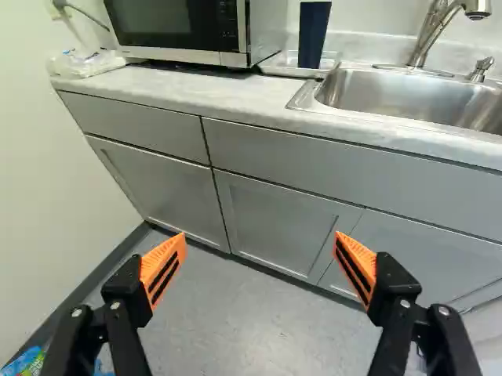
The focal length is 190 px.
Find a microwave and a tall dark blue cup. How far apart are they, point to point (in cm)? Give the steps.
Microwave: at (227, 33), depth: about 50.0 cm
Tall dark blue cup: at (314, 13), depth: about 51.0 cm
Offset in the image plane: about 24.8 cm
Depth offset = 51.0 - 50.0 = 1.0 cm
Straight-line distance = sqrt(offset in the image plane^2 + depth offset^2) = sqrt(24.8^2 + 1.0^2) = 24.8 cm
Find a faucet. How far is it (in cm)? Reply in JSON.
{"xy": [438, 19], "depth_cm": 50.6}
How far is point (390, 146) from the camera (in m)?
0.354
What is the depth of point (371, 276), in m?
0.121
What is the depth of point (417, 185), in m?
0.385
